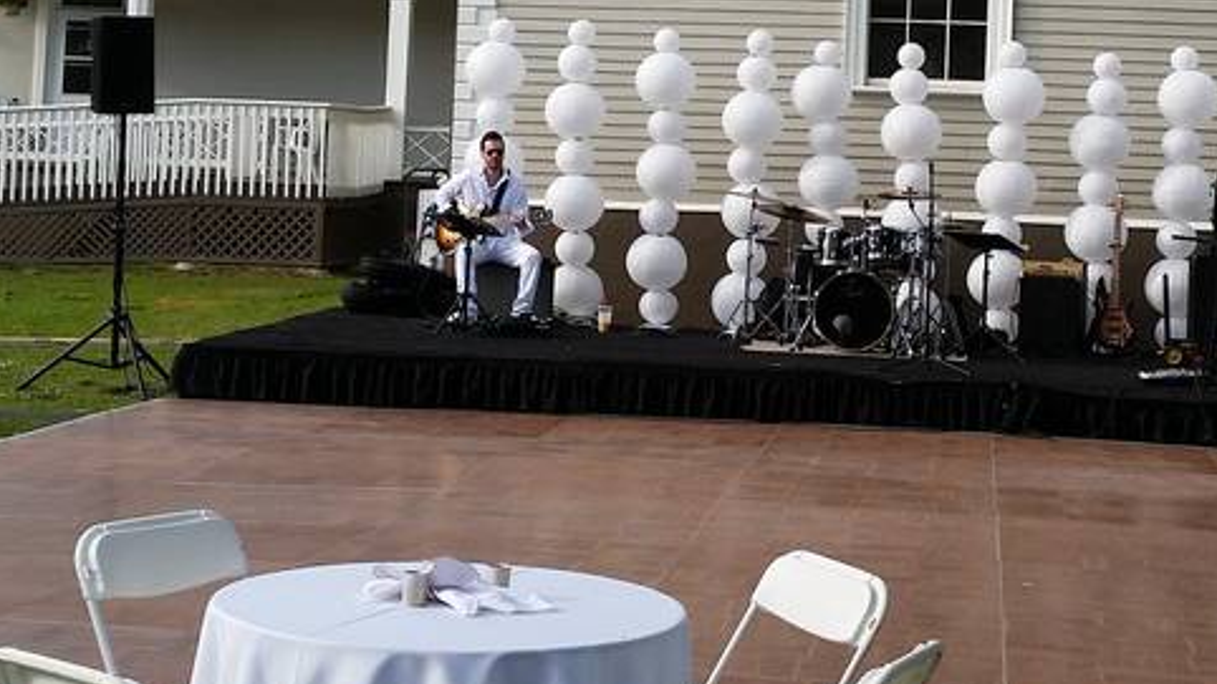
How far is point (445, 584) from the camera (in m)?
4.121
